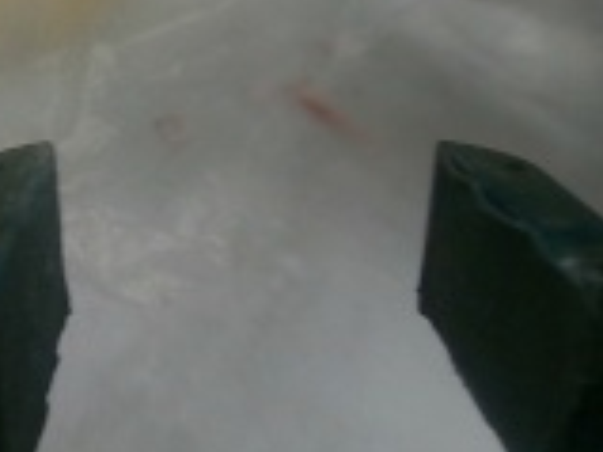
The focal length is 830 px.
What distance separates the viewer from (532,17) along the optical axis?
0.301 meters

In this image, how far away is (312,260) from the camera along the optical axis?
208 mm

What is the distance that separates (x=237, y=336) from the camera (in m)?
0.187

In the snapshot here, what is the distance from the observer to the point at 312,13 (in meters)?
0.286

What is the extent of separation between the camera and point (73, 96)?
0.234m

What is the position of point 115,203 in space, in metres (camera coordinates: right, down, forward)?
(-0.048, -0.006, 0.209)

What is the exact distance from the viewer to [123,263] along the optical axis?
7.69 inches

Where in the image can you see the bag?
(157, 93)

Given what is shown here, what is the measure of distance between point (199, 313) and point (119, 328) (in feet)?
0.062

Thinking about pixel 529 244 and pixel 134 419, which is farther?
pixel 134 419

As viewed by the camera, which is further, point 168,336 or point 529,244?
point 168,336

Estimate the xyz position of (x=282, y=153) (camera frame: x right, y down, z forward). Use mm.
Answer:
(-6, -20, 233)

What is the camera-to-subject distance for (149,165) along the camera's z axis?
221 millimetres

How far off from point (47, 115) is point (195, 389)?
0.097 m

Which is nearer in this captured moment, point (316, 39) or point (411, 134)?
point (411, 134)

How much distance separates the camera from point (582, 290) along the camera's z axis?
0.081m

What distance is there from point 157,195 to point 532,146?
11.4 cm

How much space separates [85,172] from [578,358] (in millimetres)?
159
